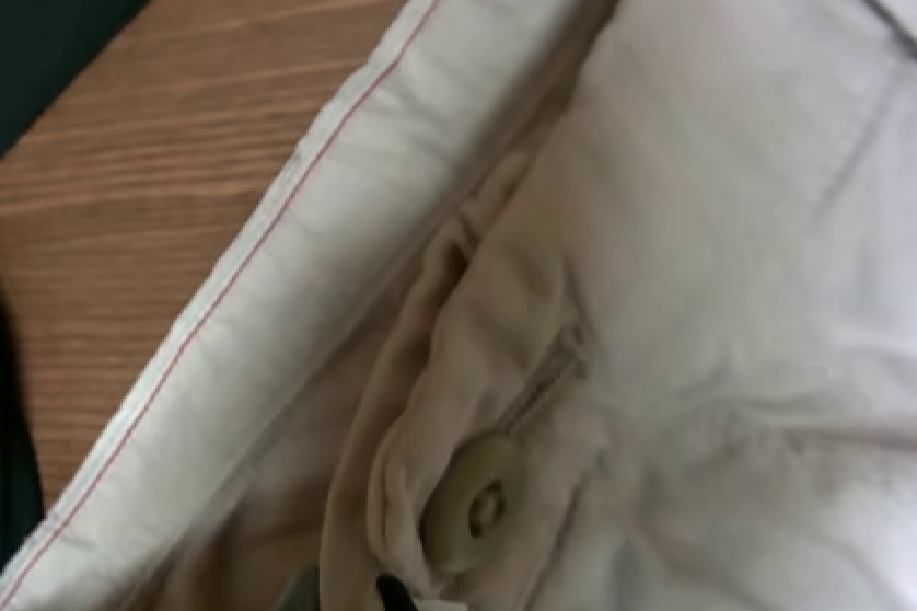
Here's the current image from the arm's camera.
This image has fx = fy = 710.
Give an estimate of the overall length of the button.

around 3.8 cm

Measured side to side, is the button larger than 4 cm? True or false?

false

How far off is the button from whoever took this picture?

around 18.0 cm

